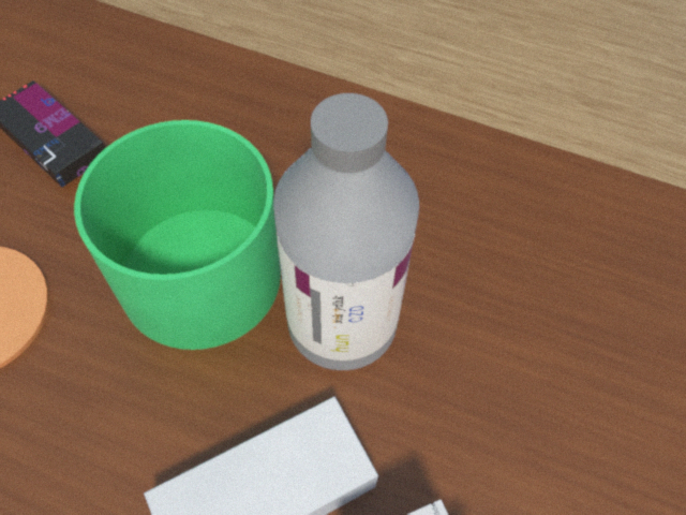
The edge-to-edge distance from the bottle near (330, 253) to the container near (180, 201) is 0.01 meters.
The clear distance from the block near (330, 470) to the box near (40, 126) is 0.22 meters.
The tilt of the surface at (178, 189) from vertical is 1 deg.
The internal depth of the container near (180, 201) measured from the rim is 0.08 meters.
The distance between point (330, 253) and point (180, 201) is 0.18 meters.
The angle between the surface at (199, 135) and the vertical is 0 deg.
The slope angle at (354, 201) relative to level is 60 deg.
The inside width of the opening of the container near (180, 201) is 0.10 meters.
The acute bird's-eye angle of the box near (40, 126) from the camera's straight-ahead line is 48 deg.
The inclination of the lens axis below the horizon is 59 deg.
